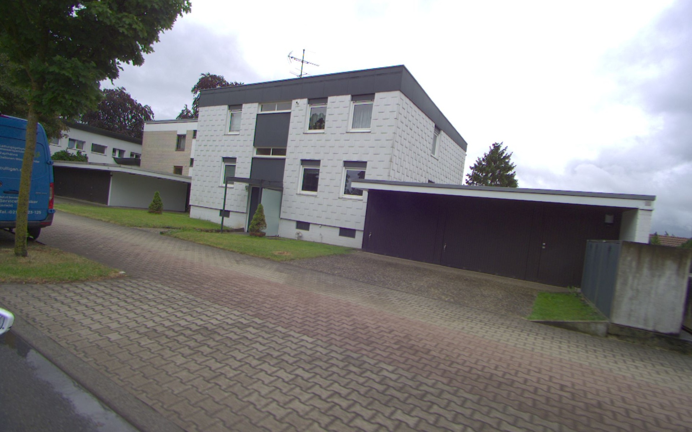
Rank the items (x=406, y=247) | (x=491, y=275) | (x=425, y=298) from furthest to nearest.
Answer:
(x=406, y=247), (x=491, y=275), (x=425, y=298)

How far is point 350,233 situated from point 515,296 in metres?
8.12

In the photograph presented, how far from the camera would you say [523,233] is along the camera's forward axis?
10.2 metres

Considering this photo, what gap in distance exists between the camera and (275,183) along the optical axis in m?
16.6

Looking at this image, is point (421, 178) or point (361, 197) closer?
point (361, 197)

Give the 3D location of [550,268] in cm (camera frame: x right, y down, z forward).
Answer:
(561, 114, 986)

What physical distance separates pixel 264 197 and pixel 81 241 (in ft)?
25.9

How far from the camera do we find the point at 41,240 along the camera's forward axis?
8601mm

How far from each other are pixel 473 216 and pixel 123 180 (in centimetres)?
2349

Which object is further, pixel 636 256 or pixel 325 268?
pixel 325 268

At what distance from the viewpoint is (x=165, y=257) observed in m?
8.15

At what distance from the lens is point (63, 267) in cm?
606

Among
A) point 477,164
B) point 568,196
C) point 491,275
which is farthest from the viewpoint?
point 477,164

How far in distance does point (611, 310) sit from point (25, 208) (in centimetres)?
1057

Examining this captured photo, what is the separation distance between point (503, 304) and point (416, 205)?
5241mm

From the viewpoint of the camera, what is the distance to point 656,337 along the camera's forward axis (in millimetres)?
5182

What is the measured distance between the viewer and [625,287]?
5.42m

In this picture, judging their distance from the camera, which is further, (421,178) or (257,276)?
(421,178)

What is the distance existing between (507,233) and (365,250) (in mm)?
4753

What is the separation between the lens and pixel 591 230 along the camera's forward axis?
9.40 m

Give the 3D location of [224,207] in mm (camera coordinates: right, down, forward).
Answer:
(-5878, -813, 17013)

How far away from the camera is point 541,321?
598 cm

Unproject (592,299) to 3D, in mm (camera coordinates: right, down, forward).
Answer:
(4908, 1422, 7117)
